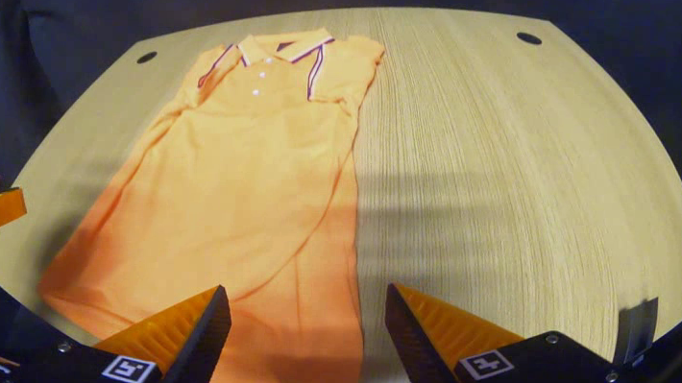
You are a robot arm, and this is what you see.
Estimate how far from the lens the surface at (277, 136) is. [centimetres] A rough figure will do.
around 33 cm
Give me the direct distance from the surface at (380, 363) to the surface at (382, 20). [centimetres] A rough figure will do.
around 62 cm
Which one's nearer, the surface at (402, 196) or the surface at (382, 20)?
the surface at (402, 196)
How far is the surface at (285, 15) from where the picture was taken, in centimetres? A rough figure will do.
around 58 cm
